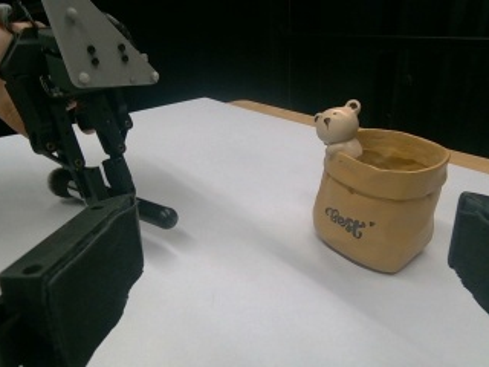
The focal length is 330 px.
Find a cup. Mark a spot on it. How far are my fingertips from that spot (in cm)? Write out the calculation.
Where the fingertips would meet: pixel (291, 202), depth ≈ 11.2 cm
Cup: pixel (378, 202), depth ≈ 20.1 cm
Ahead = object depth - fingertip depth = 20.1 - 11.2 = 8.9 cm
Right of the fingertips ≈ 5.9 cm
Down from the fingertips ≈ 0.5 cm
Total distance = sqrt(ahead^2 + right^2 + down^2) = sqrt(8.9^2 + 5.9^2 + 0.5^2) = 10.7 cm
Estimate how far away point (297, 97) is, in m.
1.658
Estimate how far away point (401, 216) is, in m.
0.201
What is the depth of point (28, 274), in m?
0.055
